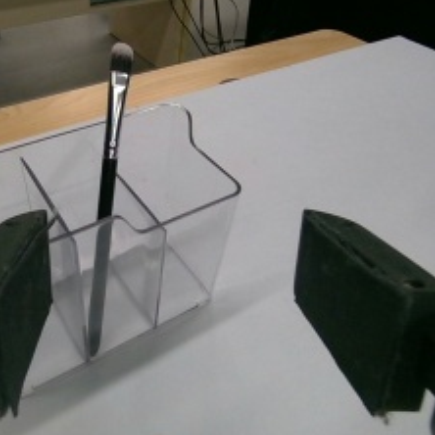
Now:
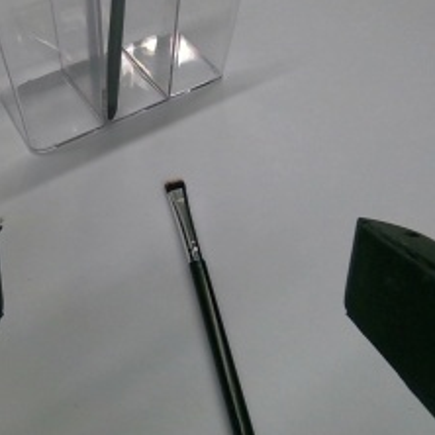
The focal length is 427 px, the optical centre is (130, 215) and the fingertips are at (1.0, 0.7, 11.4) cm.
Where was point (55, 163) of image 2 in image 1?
[32, 410]
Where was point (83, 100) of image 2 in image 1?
[65, 330]
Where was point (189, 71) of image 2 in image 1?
[178, 292]
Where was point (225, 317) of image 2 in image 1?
out of view
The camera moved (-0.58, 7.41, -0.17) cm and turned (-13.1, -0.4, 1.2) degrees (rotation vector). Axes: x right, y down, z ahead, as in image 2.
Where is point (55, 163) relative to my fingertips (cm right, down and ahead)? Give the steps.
Match in image 1: (32, 410)
Lens distortion: small
With the camera's turn undone = (32, 410) rotated by (13.1, 0.4, -1.2) degrees = (45, 303)
Parallax in y = 303 - 163 = 140 px
Pixels from centre = 303 - 215 = 88 px
Depth = (focal length · move down - pixels from centre · move ahead) / parallax = (427 · 7.41 - 88 · (-0.17)) / 140 = (3164.07 - (-14.96)) / 140 = 3179.03 / 140 = 22.7 cm
Right of the camera = (x - centre x) · depth / focal length = (55 - 130) · 22.7 / 427 = -4.0 cm
Down from the camera = (y - centre y) · depth / focal length = (163 - 215) · 22.7 / 427 = -2.8 cm
From the fingertips = (right, down, depth) - fingertips = (-4.0, -2.8, 22.7) - (1.0, 0.7, 11.4) = (-5.0, -3.5, 11.3) cm
Between the fingers? no
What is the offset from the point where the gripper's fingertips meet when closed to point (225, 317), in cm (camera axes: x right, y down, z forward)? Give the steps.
Match in image 1: out of view, so can't triangulate
Estimated depth ≈ 17.9 cm
Right of the camera = (x - centre x) · depth / focal length = (225 - 130) · 17.9 / 427 = 4.0 cm
Down from the camera = (y - centre y) · depth / focal length = (317 - 215) · 17.9 / 427 = 4.3 cm
From the fingertips = (right, down, depth) - fingertips = (4.0, 4.3, 17.9) - (1.0, 0.7, 11.4) = (3.0, 3.6, 6.5) cm
Between the fingers? no
